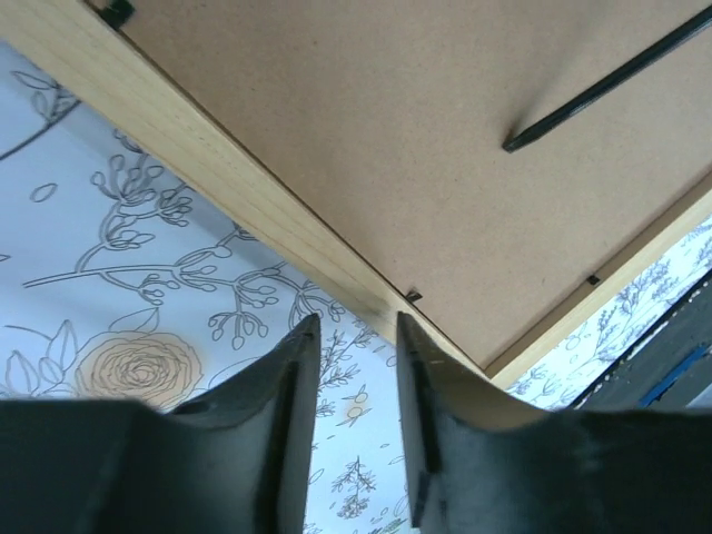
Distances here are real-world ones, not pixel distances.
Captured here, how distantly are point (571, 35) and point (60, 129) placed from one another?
147mm

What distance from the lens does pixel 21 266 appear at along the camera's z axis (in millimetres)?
118

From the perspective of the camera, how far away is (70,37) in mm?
90

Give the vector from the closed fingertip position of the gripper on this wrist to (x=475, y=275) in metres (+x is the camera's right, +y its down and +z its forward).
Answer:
(0.047, -0.017, 0.023)

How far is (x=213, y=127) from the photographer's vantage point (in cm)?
10.5

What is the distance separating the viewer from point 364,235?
0.145 metres

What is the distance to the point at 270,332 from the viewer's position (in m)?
0.159

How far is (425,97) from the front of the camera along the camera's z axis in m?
0.128

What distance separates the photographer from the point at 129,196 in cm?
11.9

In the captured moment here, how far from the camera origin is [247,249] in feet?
0.457

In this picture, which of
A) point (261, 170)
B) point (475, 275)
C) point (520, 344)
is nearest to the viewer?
point (261, 170)

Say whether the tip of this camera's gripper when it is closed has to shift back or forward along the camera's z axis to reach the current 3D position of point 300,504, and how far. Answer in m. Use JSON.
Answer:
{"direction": "back", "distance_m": 0.049}

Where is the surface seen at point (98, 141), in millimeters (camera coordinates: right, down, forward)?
(-67, -32, 110)

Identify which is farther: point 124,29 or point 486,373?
point 486,373

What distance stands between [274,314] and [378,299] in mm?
38

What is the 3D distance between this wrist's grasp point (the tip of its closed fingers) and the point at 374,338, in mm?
32

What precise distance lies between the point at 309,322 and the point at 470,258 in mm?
69

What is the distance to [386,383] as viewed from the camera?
7.75 inches

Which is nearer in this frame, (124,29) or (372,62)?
(124,29)

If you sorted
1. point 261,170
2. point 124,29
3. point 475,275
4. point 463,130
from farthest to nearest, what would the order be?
point 475,275 → point 463,130 → point 261,170 → point 124,29

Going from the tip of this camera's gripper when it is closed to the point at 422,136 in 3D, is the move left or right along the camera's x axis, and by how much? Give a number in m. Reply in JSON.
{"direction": "right", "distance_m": 0.020}

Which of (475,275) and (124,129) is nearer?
(124,129)

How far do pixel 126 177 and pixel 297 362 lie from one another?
2.71 inches

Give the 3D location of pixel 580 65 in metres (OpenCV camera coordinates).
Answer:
(0.071, -0.066, 0.141)

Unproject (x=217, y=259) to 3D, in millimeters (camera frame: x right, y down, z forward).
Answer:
(-46, -3, 138)

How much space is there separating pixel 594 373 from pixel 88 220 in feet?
0.884

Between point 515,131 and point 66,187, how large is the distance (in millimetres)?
134
